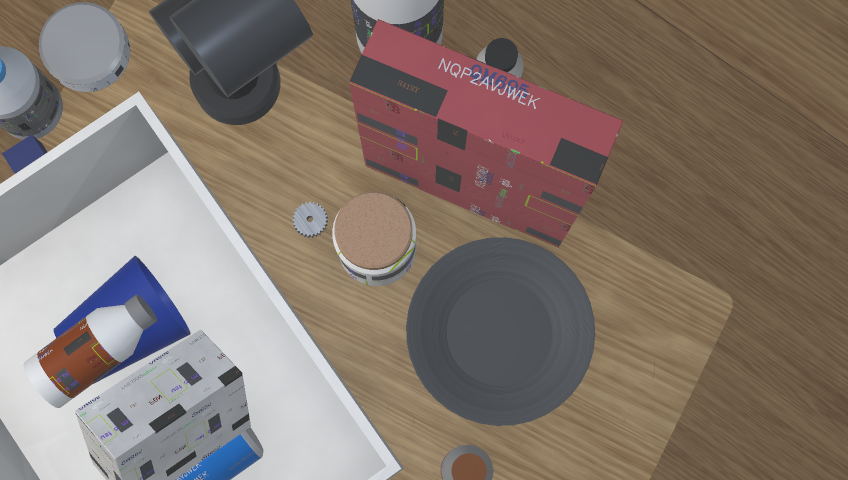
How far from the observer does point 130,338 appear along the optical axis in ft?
3.868

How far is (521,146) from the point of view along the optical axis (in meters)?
1.029

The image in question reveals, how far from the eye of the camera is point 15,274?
4.302 ft

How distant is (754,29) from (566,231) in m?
0.926

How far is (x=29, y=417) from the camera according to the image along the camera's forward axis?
50.70 inches

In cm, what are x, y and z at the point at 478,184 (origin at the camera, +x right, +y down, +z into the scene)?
(4.9, -5.0, 119.4)

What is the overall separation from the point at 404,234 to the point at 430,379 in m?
0.154

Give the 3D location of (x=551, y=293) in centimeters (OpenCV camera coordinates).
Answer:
(12.4, 5.2, 130.2)

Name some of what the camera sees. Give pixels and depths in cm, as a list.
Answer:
- plate (500, 331): 130.1 cm
- jar (375, 238): 121.3 cm

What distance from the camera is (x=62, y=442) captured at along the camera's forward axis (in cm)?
128.4

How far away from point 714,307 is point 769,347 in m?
0.065

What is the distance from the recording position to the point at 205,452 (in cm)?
117.9

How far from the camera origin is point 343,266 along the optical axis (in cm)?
129.4

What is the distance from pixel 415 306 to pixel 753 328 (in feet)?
1.090

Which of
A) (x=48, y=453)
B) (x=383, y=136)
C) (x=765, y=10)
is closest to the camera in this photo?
(x=383, y=136)

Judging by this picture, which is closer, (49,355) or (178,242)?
(49,355)

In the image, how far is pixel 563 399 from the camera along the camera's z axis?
1.270m

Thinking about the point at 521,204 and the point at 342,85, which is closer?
the point at 521,204
